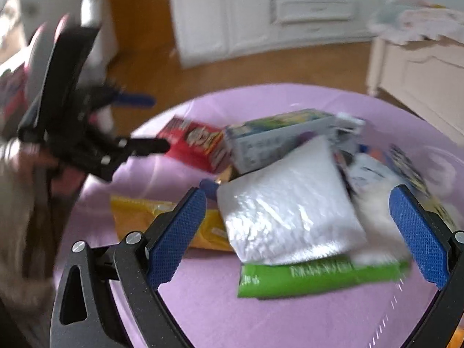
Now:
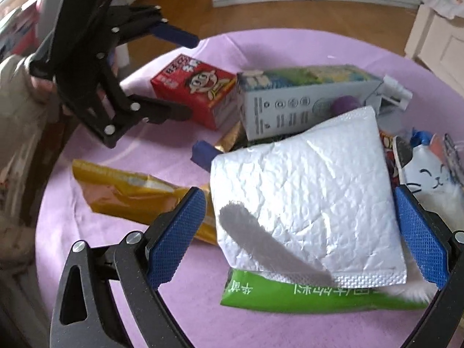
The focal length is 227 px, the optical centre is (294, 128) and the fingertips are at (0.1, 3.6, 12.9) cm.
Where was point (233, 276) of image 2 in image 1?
[244, 271]
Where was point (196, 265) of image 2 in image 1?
[214, 271]
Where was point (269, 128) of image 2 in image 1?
[254, 163]
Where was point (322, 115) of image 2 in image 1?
[291, 147]
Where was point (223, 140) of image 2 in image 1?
[219, 179]
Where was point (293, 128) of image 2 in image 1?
[271, 159]
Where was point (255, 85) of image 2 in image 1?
[240, 133]
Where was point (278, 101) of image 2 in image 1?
[258, 143]
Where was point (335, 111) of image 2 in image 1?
[300, 143]
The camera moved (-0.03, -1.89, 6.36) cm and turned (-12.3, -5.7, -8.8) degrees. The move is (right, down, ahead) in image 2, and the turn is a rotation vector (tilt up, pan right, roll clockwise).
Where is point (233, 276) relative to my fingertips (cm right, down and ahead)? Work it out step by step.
In image 1: (244, 271)
Lens distortion: large, but it has little effect on this depth
With the camera's turn undone = (244, 271) rotated by (12.3, 5.7, 8.8) degrees = (256, 202)
Disparity in y = 202 - 276 = -74 px
Pixels from centre = 202 - 128 = 74 px
Depth = (focal length * move down - pixels from centre * move ahead) / disparity = (227 * (-1.89) - 74 * 6.36) / (-74) = (-429.03 - 470.64) / (-74) = -899.67 / (-74) = 12.2 cm
Right of the camera ~ -4.0 cm
Down from the camera ~ 9.7 cm
From the fingertips = (right, down, depth) - fingertips = (-4.0, 9.7, 12.2) - (0.1, 3.6, 12.9) = (-4.1, 6.1, -0.7) cm
Would closing now pinch that exact spot? no
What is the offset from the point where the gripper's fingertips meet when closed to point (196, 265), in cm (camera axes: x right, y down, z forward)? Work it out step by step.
In image 1: (214, 271)
Lens distortion: large, but it has little effect on this depth
With the camera's turn undone = (214, 271) rotated by (12.3, 5.7, 8.8) degrees = (230, 197)
Disparity in y = 197 - 265 = -68 px
Pixels from centre = 197 - 128 = 69 px
Depth = (focal length * move down - pixels from centre * move ahead) / disparity = (227 * (-1.89) - 69 * 6.36) / (-68) = (-429.03 - 438.84) / (-68) = -867.87 / (-68) = 12.8 cm
Right of the camera ~ -6.9 cm
Down from the camera ~ 9.7 cm
From the fingertips = (right, down, depth) - fingertips = (-6.9, 9.7, 12.8) - (0.1, 3.6, 12.9) = (-7.0, 6.1, -0.1) cm
Would closing now pinch that exact spot? no
